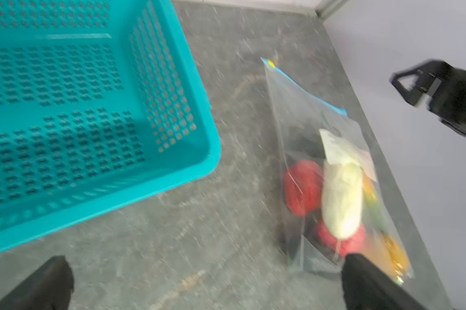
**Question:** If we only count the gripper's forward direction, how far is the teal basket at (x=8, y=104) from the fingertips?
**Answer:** 8.7 in.

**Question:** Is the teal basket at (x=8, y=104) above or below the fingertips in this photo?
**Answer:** Above.

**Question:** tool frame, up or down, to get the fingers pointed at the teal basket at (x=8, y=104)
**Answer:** Down.

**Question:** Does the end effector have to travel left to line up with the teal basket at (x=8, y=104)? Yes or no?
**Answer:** Yes.

